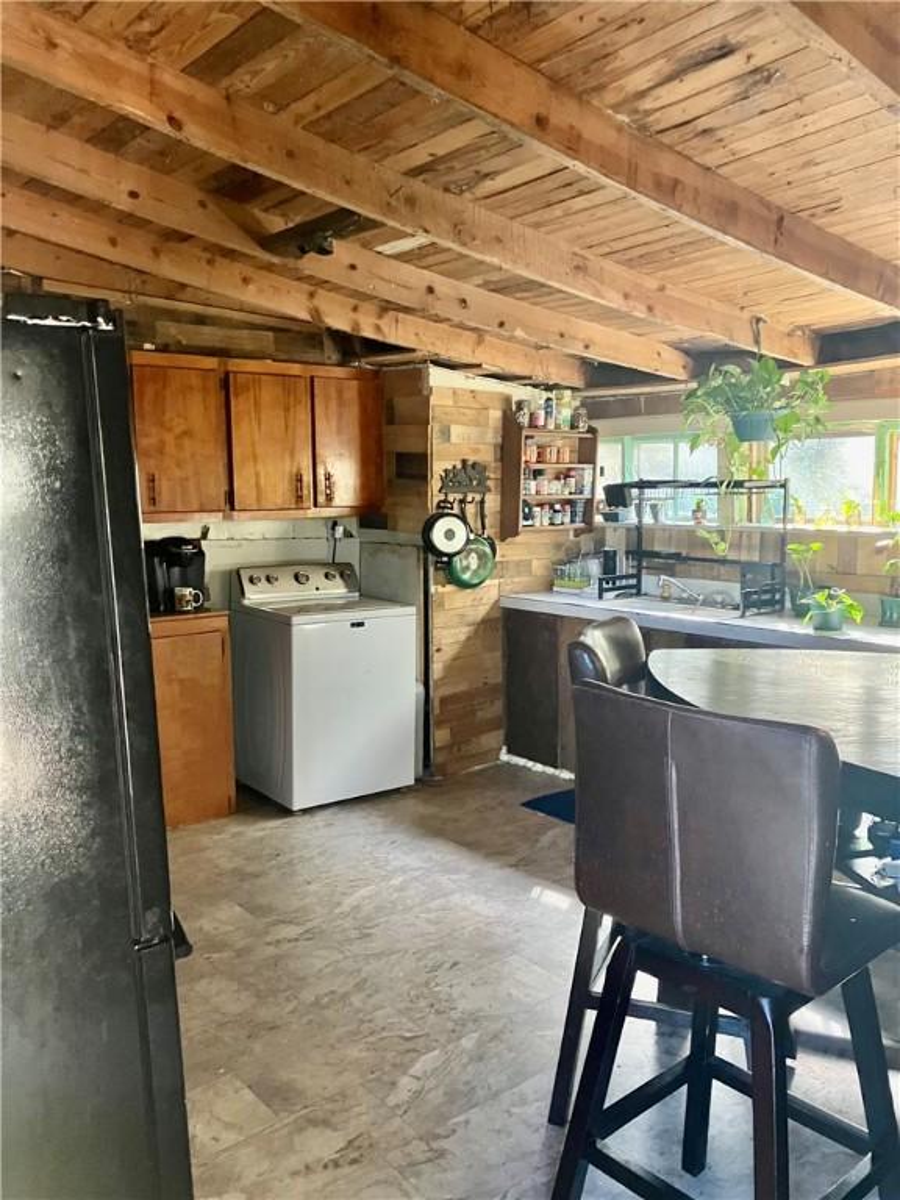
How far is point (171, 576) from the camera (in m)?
4.230
